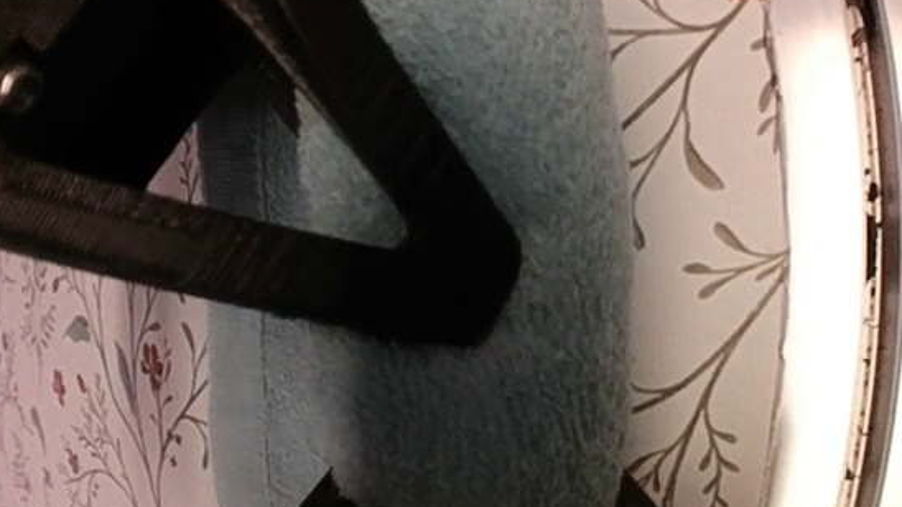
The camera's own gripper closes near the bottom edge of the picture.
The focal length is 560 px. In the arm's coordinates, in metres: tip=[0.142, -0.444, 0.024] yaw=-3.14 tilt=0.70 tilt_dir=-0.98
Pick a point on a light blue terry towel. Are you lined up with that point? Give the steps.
Light blue terry towel: pixel (497, 362)
Going straight down, the gripper lands at: (477, 490)
Error right in the picture ≈ 0.010 m
Error up in the picture ≈ 0.027 m
Picture right, in the arm's axes = (cos(yaw), sin(yaw)) = (cos(-3.14), sin(-3.14)) = (-1.000, -0.002)
Picture up, in the arm's axes = (-sin(yaw), cos(yaw)) = (0.002, -1.000)
Move = error right × picture right + error up × picture up = 0.010 × (-1.000, -0.002) + 0.027 × (0.002, -1.000) = (-0.010, -0.027) m
New position = tip + move = (0.142, -0.444) + (-0.010, -0.027) = (0.132, -0.471) m
Length of the move = √((-0.010)² + (-0.027)²) = 0.029 m
Lined up (within 0.02 m)? 0.029 ≥ 0.02, so no
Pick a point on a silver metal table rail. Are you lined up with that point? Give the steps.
Silver metal table rail: pixel (843, 148)
Going straight down, the gripper lands at: (477, 490)
Error right in the picture ≈ 0.068 m
Error up in the picture ≈ 0.062 m
Picture right, in the arm's axes = (cos(yaw), sin(yaw)) = (cos(-3.14), sin(-3.14)) = (-1.000, -0.002)
Picture up, in the arm's axes = (-sin(yaw), cos(yaw)) = (0.002, -1.000)
Move = error right × picture right + error up × picture up = 0.068 × (-1.000, -0.002) + 0.062 × (0.002, -1.000) = (-0.068, -0.062) m
New position = tip + move = (0.142, -0.444) + (-0.068, -0.062) = (0.074, -0.506) m
Length of the move = √((-0.068)² + (-0.062)²) = 0.092 m
Lined up (within 0.02 m)? 0.092 ≥ 0.02, so no
